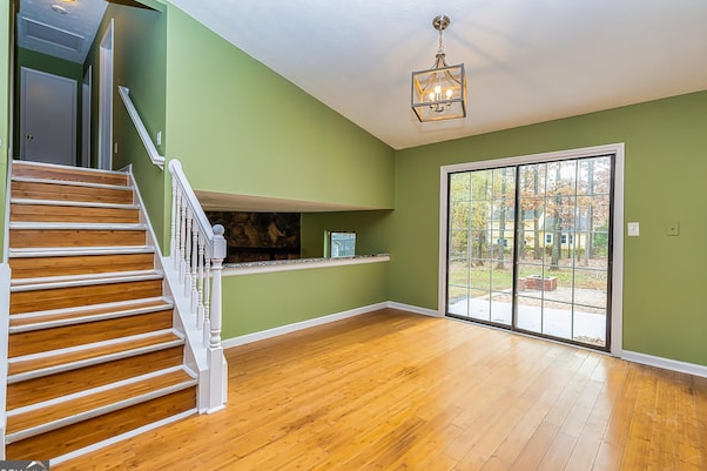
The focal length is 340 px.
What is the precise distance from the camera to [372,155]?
4.63m

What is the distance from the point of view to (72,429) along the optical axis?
5.78ft

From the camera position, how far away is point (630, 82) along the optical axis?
2897mm

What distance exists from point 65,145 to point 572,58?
272 inches

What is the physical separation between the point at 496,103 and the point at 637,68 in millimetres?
1093

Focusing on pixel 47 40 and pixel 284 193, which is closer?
pixel 284 193

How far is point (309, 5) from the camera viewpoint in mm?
2544

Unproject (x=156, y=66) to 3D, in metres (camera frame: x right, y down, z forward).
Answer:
(-1.70, -1.46, 2.95)

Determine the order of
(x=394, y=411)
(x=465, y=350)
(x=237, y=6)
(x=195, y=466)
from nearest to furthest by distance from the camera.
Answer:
(x=195, y=466) < (x=394, y=411) < (x=237, y=6) < (x=465, y=350)

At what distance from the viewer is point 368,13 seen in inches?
99.8

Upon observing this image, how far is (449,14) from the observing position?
2.41m

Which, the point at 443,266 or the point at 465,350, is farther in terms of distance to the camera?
the point at 443,266

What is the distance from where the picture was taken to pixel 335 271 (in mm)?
4414

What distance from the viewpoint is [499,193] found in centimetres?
416

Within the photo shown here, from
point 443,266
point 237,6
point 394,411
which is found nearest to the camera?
point 394,411

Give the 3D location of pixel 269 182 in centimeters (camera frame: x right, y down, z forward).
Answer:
(-84, -53, 342)

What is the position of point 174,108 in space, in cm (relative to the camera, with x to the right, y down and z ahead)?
(-148, -105, 282)

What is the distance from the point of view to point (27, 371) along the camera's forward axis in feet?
5.95

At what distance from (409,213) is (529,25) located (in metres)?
2.80

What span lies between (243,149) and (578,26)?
109 inches

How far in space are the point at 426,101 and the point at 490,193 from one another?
2.37 m

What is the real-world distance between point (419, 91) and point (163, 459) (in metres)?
2.51

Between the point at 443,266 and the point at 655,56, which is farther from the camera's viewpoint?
the point at 443,266
